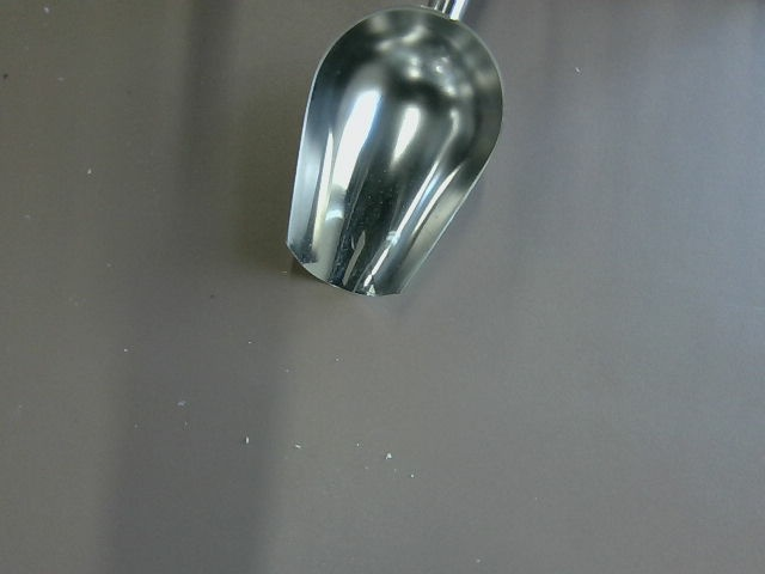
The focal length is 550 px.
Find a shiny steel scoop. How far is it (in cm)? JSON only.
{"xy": [404, 113], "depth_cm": 29.3}
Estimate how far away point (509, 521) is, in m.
0.321
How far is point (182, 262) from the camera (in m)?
0.310
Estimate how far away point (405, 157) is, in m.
0.293
